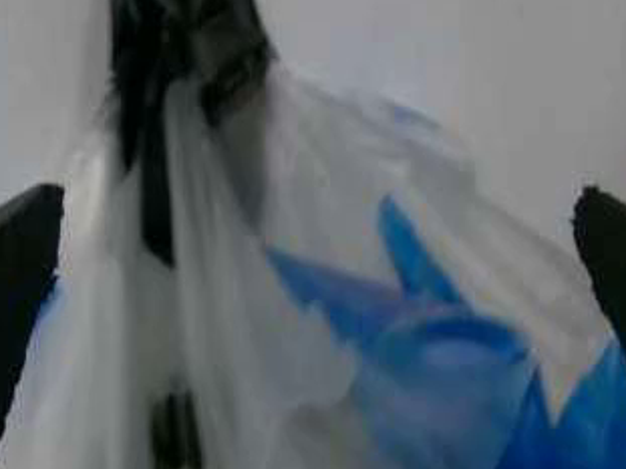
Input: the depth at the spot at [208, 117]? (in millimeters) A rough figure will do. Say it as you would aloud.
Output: Two hundred eighty-two millimetres
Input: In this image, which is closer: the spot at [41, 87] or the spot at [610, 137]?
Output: The spot at [41, 87]
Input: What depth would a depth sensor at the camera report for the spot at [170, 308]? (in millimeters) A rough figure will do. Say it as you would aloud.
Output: Three hundred four millimetres
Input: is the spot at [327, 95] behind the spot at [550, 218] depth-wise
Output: No
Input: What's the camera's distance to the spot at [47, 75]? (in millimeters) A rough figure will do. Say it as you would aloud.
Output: Two hundred sixty-six millimetres
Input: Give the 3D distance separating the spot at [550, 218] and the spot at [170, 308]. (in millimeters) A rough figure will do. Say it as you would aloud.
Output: Three hundred sixty-three millimetres
